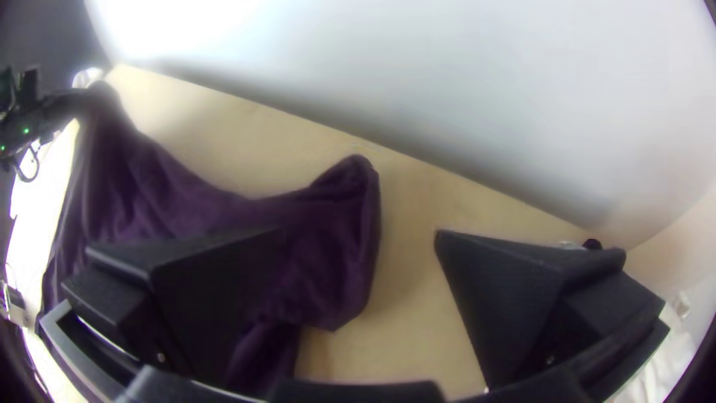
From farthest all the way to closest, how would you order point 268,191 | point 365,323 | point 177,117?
1. point 177,117
2. point 268,191
3. point 365,323

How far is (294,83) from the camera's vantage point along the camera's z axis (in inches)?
17.17

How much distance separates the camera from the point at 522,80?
0.860 ft

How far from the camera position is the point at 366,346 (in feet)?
0.606

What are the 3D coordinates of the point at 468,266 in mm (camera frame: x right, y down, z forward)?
(38, 33, 79)

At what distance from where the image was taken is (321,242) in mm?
196

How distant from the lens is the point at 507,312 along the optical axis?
2.21 inches

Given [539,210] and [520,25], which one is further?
[539,210]

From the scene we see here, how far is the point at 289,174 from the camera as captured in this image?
0.273 meters

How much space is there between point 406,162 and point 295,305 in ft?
0.631

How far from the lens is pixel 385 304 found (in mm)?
207

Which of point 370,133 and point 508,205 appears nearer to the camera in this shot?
point 508,205

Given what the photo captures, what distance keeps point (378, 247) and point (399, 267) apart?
0.092ft

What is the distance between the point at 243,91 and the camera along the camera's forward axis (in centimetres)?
51.2

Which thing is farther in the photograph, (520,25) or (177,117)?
(177,117)

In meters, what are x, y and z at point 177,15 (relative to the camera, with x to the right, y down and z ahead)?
(-0.412, -0.354, 0.388)

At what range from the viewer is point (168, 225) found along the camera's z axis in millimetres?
199

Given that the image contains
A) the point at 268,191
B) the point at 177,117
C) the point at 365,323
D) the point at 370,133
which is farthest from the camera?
the point at 370,133

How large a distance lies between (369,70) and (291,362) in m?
0.369

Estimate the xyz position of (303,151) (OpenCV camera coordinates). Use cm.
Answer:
(-6.4, -2.3, 29.0)

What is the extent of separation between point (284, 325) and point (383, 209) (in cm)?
14.7

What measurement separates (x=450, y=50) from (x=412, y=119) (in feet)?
0.452

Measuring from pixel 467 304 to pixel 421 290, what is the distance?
15.0 centimetres
